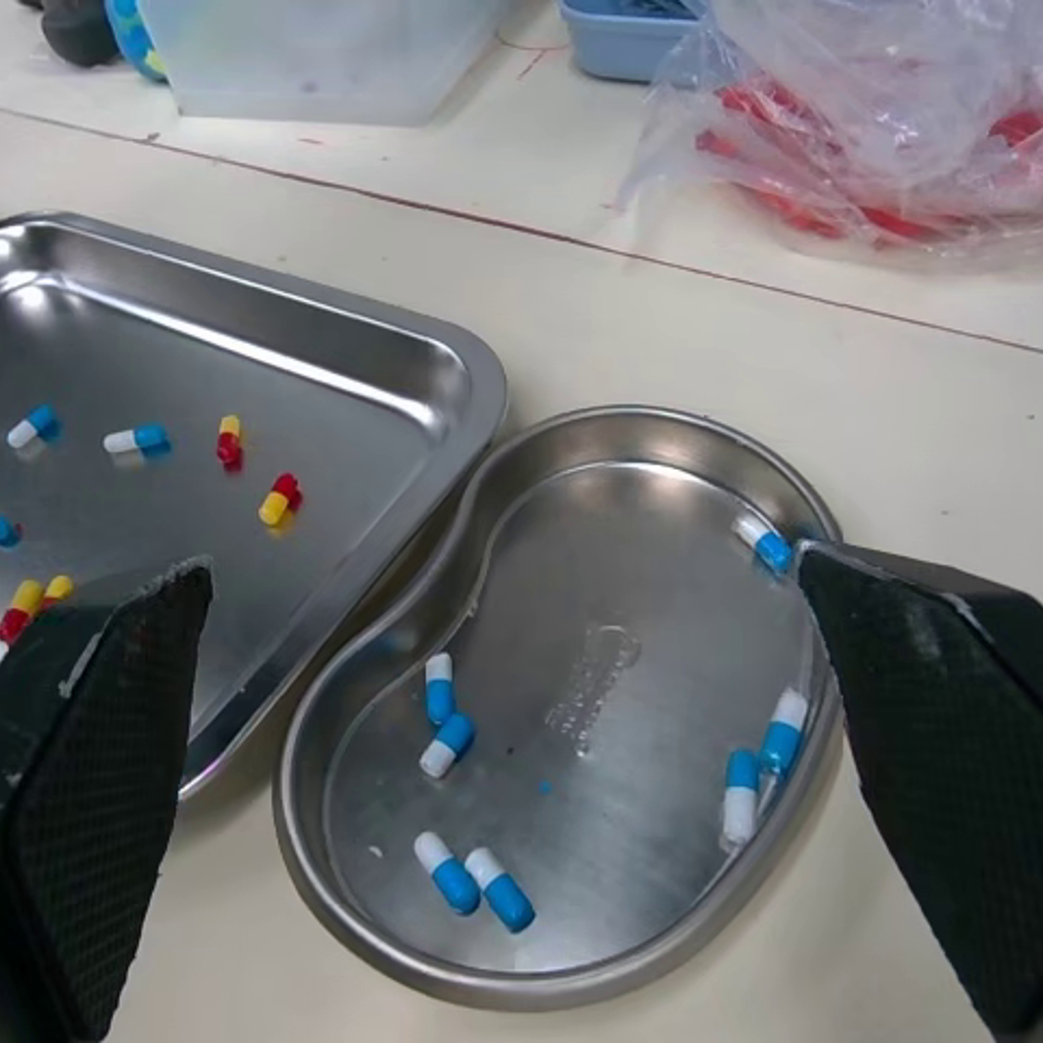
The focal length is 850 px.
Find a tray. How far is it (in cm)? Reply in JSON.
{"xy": [626, 646], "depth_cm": 23.3}
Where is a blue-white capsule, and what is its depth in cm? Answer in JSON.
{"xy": [789, 715], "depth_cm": 20.7}
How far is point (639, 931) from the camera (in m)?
0.184
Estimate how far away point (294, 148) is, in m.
0.465
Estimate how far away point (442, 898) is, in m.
0.193
